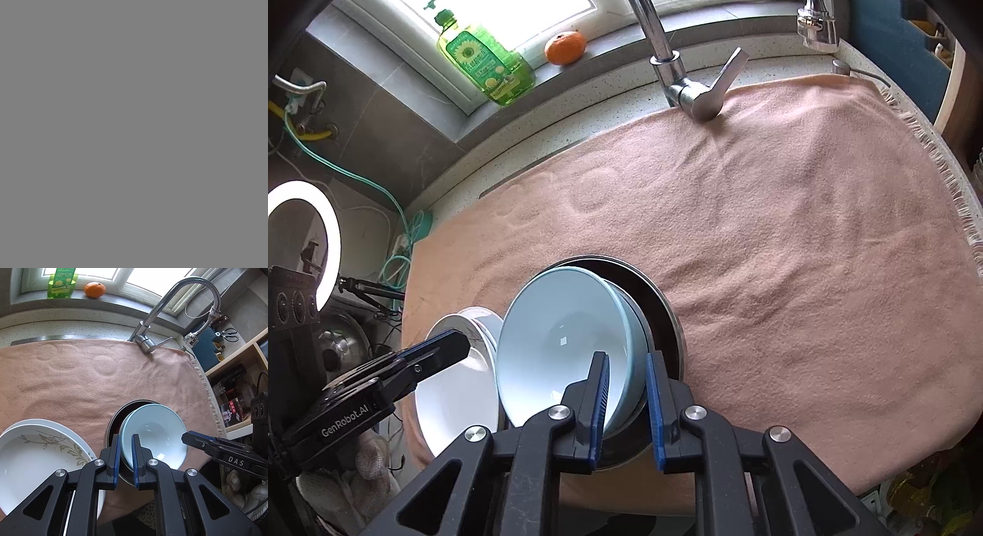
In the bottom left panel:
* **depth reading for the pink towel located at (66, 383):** 221 mm
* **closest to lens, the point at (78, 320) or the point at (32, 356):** The point at (32, 356)
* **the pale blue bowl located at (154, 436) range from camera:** 185 mm
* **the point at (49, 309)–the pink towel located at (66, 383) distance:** 302 mm
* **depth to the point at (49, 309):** 257 mm
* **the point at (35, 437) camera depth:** 136 mm
